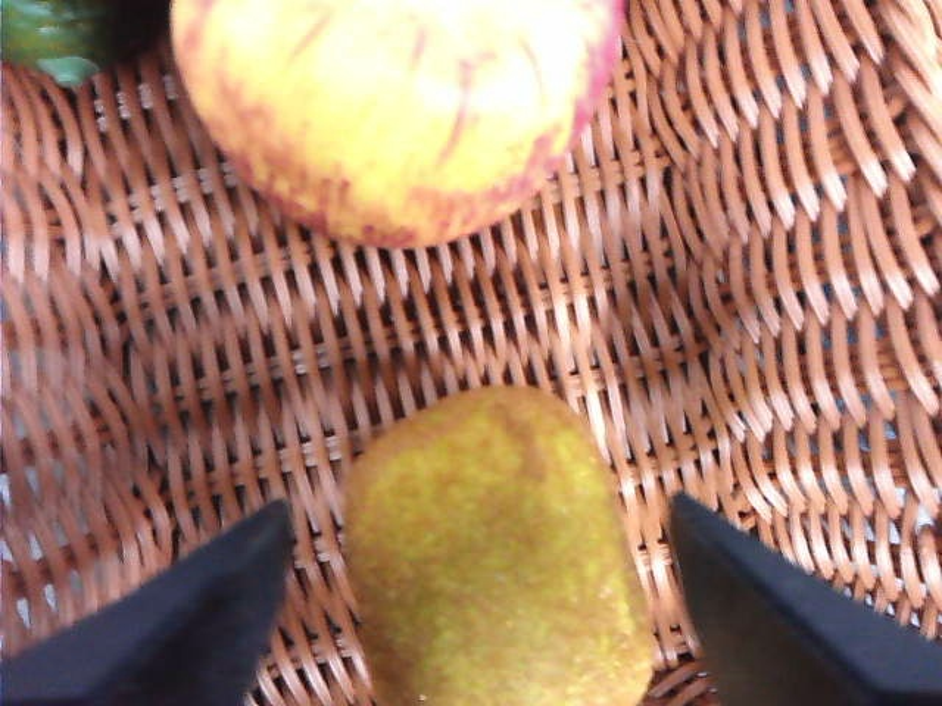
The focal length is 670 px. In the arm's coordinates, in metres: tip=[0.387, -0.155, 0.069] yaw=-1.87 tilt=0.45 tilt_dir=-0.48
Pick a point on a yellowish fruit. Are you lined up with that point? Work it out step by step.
Yellowish fruit: at (495, 543)
Going straight down, the gripper lands at: (487, 514)
Offset right in the image ≈ 0.001 m
Offset up in the image ≈ -0.002 m
Image right, in the arm's axes = (cos(yaw), sin(yaw)) = (cos(-1.87), sin(-1.87)) = (-0.295, -0.956)
Image up, in the arm's axes = (-sin(yaw), cos(yaw)) = (0.956, -0.295)
Move = offset right · image right + offset up · image up = 0.001 · (-0.295, -0.956) + (-0.002) · (0.956, -0.295) = (-0.002, 0.000) m
New position = tip + move = (0.387, -0.155) + (-0.002, 0.000) = (0.385, -0.155) m
Length of the move = √((-0.002)² + 0.000²) = 0.002 m
Lined up (within 0.02 m)? 0.002 < 0.02, so yes
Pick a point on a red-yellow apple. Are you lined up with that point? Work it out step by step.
Red-yellow apple: at (399, 103)
Going straight down, the gripper lands at: (487, 514)
Offset right in the image ≈ -0.014 m
Offset up in the image ≈ 0.059 m
Image right, in the arm's axes = (cos(yaw), sin(yaw)) = (cos(-1.87), sin(-1.87)) = (-0.295, -0.956)
Image up, in the arm's axes = (-sin(yaw), cos(yaw)) = (0.956, -0.295)
Move = offset right · image right + offset up · image up = -0.014 · (-0.295, -0.956) + 0.059 · (0.956, -0.295) = (0.061, -0.004) m
New position = tip + move = (0.387, -0.155) + (0.061, -0.004) = (0.448, -0.159) m
Length of the move = √(0.061² + (-0.004)²) = 0.061 m
Lined up (within 0.02 m)? 0.061 ≥ 0.02, so no
